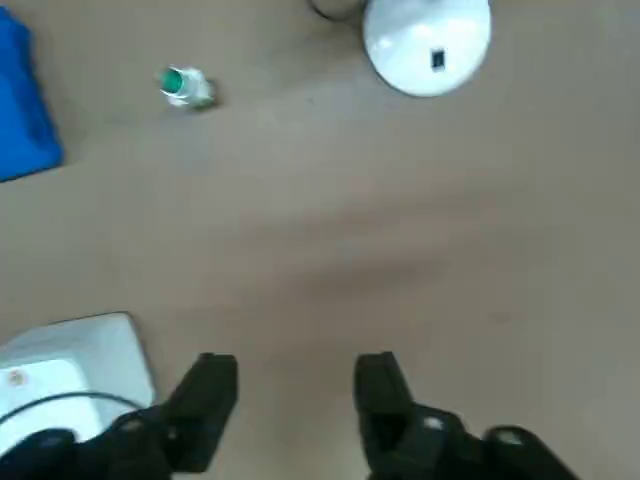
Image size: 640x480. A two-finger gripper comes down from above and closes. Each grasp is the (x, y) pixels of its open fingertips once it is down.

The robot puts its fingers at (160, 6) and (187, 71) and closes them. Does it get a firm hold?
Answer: No

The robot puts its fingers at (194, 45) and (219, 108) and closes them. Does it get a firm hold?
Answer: No

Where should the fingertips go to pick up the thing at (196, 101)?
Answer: [[175, 62], [192, 109]]

